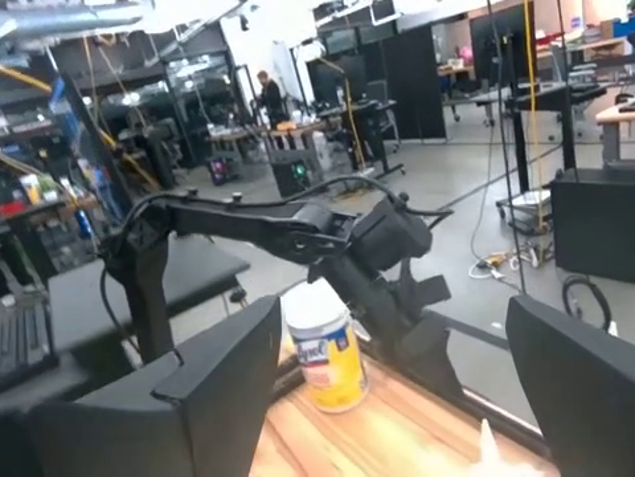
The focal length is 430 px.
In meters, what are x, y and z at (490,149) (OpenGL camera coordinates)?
(2.111, 1.091, -5.055)

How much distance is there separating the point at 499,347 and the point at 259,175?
16.576ft

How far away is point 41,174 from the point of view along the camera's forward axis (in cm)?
360.4

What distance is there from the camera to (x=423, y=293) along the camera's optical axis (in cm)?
50.5

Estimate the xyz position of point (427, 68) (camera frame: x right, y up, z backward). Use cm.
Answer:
(146.6, 224.6, -554.4)

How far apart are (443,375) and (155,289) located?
0.407 meters

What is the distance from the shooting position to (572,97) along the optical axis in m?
2.562

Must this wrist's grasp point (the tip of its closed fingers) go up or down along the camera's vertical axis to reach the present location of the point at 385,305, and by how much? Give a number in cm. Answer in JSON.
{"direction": "down", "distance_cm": 5.8}

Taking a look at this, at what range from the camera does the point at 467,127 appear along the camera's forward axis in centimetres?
635.9

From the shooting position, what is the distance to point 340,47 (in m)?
5.610

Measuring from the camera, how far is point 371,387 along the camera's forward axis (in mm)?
779

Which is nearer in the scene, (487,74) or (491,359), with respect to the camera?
(491,359)

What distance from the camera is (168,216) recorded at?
0.553 meters

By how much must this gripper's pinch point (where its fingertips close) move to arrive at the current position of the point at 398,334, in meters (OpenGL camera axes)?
(0.070, -0.087, -0.361)

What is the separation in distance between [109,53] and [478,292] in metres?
5.635

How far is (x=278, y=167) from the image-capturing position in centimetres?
557.1

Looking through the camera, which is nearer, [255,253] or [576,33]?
[255,253]

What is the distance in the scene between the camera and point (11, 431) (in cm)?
3.7

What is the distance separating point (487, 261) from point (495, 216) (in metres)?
0.772

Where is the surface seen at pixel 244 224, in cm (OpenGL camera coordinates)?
(-8.6, 1.7, -52.1)

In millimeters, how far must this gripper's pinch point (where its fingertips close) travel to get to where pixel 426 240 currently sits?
390

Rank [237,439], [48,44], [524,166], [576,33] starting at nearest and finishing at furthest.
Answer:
[237,439] < [524,166] < [576,33] < [48,44]

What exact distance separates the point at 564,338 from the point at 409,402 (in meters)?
0.700

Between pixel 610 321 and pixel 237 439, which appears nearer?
pixel 237 439

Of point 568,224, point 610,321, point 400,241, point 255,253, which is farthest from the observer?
point 255,253

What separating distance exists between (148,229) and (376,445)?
459 mm

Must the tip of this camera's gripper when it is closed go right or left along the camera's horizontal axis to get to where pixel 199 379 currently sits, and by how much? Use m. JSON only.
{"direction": "left", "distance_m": 0.038}
